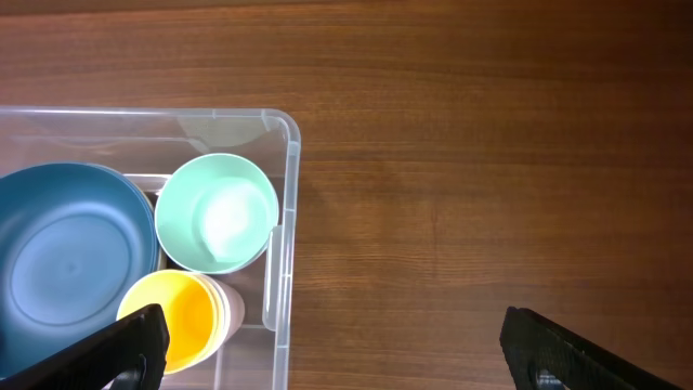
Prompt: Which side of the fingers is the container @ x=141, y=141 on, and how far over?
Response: Left: 19.8cm.

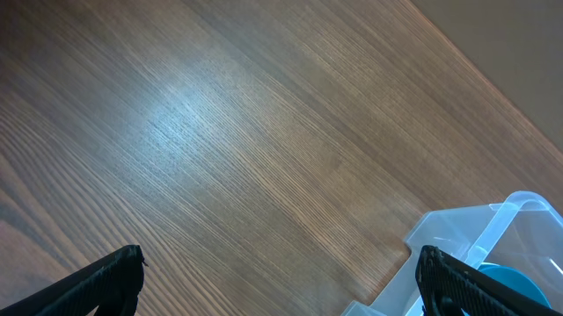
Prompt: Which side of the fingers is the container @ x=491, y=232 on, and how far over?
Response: Right: 19.1cm.

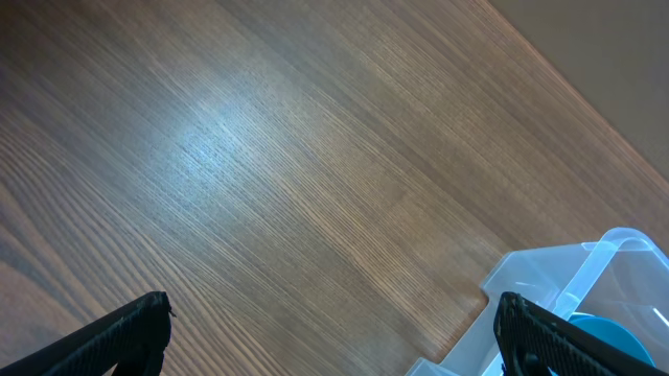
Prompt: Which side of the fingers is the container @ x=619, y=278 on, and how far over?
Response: Right: 26.4cm.

